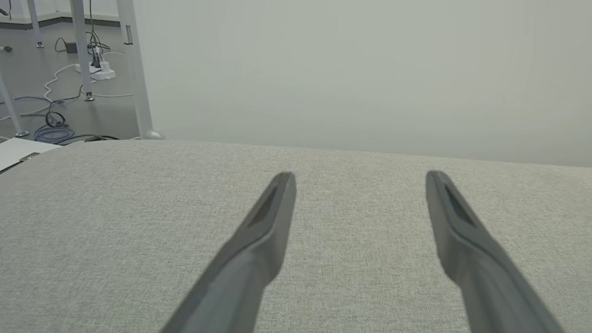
How much farther than the surface at 62,103 is the surface at 18,74 from the camera?
Options: 30 centimeters | 17 centimeters
30 centimeters
Say the depth of the surface at 491,102.
Options: 42 centimeters | 28 centimeters | 62 centimeters | 19 centimeters
62 centimeters
From the camera, how far is the surface at 103,164?
Options: 41 centimeters | 26 centimeters | 101 centimeters | 64 centimeters
41 centimeters
So is the surface at 517,236 further from the camera than 50 centimeters, would you say?
Options: No | Yes
No
the surface at 113,88 vs the surface at 532,214, which is further away
Options: the surface at 532,214 | the surface at 113,88
the surface at 113,88
From the surface at 491,102, how far is the surface at 103,164?
Options: 132 centimeters | 67 centimeters | 262 centimeters | 519 centimeters
67 centimeters
How far are the surface at 517,236 and the surface at 62,103 from each other?
Options: 343 centimeters | 174 centimeters
174 centimeters
